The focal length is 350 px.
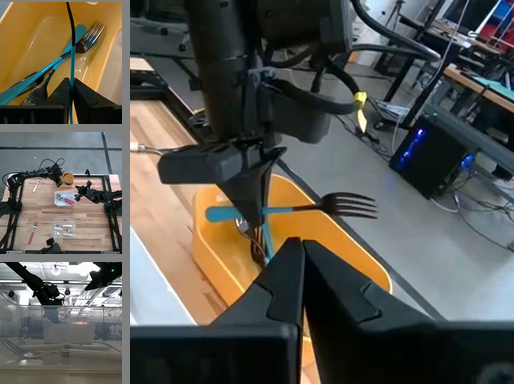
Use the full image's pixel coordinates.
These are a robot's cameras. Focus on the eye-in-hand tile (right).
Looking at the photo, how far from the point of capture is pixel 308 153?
2676 millimetres

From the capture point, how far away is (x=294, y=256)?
88 millimetres

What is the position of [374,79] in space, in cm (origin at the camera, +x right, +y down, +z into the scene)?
(70.7, -155.9, 494.9)

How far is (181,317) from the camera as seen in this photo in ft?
0.790

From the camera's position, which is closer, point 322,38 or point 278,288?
point 278,288

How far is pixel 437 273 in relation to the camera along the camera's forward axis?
2.158 m

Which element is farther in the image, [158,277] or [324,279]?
[158,277]

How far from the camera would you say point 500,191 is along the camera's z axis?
3241 mm

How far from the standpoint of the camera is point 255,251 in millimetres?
412

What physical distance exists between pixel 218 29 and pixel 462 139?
2734 millimetres

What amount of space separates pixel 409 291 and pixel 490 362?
6.512 ft

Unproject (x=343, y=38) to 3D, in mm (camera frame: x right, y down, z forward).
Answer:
(14, -110, 251)

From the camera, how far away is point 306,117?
0.282 meters

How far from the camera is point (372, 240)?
2132 millimetres

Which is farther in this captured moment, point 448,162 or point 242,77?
point 448,162

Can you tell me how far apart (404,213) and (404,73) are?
2.158 metres

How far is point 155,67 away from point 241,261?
9.275 ft
